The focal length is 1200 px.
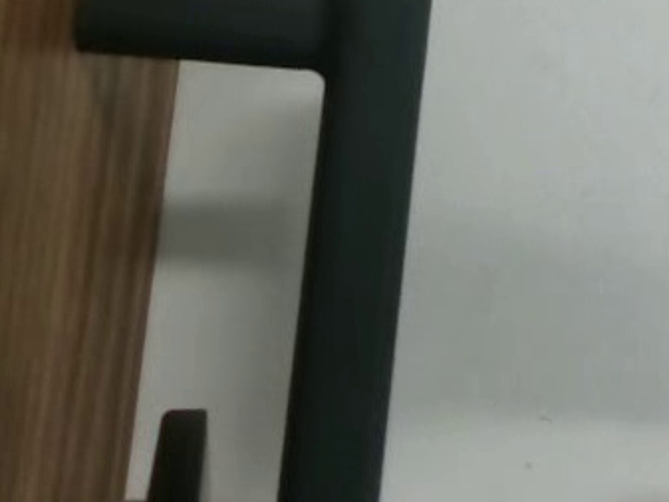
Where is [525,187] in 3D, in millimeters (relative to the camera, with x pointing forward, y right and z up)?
(265, 41, 14)

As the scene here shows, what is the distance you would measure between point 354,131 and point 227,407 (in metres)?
0.09

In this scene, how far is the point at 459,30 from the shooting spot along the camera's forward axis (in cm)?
27.2

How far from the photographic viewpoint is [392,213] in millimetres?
205

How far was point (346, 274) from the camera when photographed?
8.01 inches

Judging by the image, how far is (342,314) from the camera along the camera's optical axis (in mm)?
203

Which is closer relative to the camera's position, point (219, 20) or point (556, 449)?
point (219, 20)

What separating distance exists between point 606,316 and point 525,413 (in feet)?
0.09

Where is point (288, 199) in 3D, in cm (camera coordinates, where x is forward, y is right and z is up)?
(27.3, -1.0, 1.2)

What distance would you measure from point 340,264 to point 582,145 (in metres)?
0.08

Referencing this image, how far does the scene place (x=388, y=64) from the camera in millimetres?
206

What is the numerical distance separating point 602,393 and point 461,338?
0.102ft

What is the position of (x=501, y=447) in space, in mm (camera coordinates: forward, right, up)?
(258, 35, -42)

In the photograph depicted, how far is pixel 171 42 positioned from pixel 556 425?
4.56 inches

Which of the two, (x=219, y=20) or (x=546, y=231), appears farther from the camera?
(x=546, y=231)

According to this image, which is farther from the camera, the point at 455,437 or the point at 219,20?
the point at 455,437

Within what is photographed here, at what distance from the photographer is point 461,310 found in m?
0.26

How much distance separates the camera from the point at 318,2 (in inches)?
8.29

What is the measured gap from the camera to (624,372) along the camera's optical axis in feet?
0.84

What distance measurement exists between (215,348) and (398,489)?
5.1cm

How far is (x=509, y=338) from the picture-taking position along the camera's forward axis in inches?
10.26
